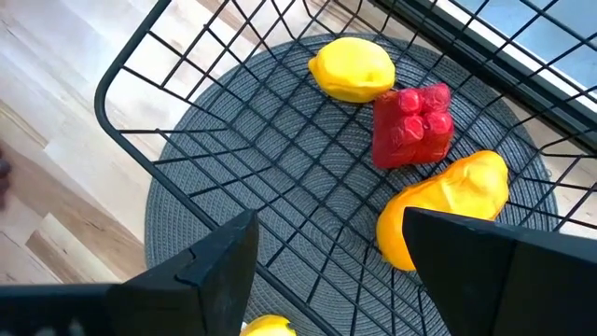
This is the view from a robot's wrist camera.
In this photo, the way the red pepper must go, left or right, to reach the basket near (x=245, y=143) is left.
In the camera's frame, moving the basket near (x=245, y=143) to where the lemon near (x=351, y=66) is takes 9.3 cm right, 5.5 cm up and 5.7 cm back.
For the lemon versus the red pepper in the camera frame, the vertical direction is up.
